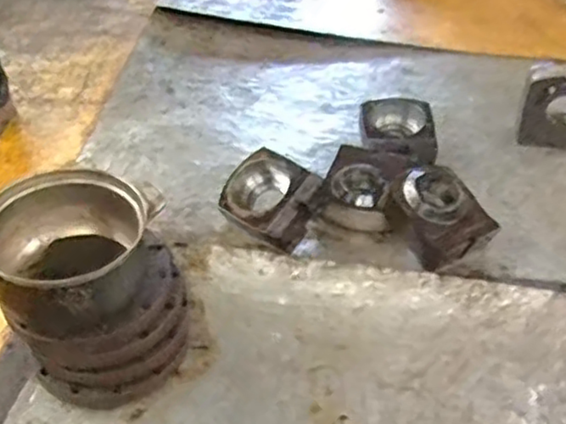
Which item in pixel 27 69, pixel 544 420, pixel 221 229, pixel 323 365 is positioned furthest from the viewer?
pixel 27 69

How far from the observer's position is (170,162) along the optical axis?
5.286 ft

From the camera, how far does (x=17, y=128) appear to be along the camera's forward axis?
5.700 ft

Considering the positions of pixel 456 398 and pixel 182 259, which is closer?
pixel 456 398

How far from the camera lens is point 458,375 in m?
1.119

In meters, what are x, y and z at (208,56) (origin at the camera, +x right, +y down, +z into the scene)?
(-0.228, -0.475, 2.052)

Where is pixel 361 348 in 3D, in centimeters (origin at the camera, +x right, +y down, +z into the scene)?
(13.5, 23.7, 117.8)

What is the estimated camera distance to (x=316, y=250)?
1362 millimetres

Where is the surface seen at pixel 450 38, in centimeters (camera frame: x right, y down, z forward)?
(52.8, -54.9, 215.9)

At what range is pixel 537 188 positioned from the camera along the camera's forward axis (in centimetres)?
153.8

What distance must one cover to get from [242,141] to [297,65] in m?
0.465

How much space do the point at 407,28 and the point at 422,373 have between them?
1.437m

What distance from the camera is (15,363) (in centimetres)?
110.3

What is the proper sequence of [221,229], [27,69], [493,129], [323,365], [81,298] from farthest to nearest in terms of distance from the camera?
[27,69] → [493,129] → [221,229] → [323,365] → [81,298]

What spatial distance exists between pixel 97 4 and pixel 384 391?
1847 millimetres

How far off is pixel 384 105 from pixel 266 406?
0.866 metres

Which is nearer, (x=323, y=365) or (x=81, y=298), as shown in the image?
(x=81, y=298)

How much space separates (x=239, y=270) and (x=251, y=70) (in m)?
0.911

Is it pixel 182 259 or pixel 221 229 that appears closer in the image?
pixel 182 259

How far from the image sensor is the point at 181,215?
4.816 ft

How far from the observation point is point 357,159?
150.0 centimetres

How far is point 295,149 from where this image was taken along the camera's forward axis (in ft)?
5.495

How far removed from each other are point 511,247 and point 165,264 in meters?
0.728
